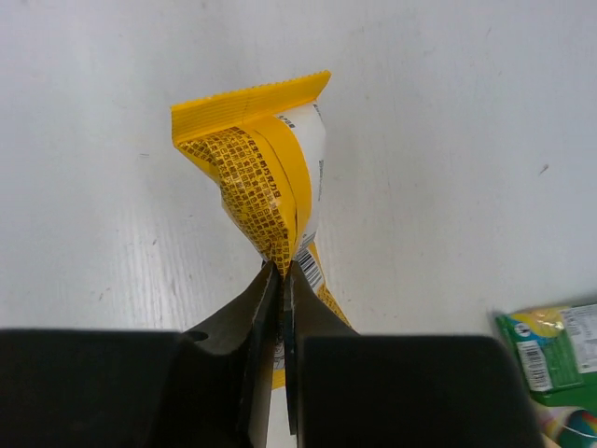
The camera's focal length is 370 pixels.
Is it the point at [470, 241] or the point at [293, 85] that's closer to the camera?
Closer: the point at [293, 85]
How far is the point at [101, 264] located from the point at [349, 162] (centimeters)?
Around 20.7 centimetres.
From the camera, how far is the point at [278, 403] (centimeters)?
Estimated at 28.8 centimetres.
How far from the camera would you say the point at [186, 231] is (centimeters)?
About 28.1 centimetres from the camera.
the depth at the point at [33, 314] (centimeters)?
The depth is 27.0 centimetres.
Estimate depth: the point at [101, 264]. Use centimeters.
Approximately 27.5 centimetres.
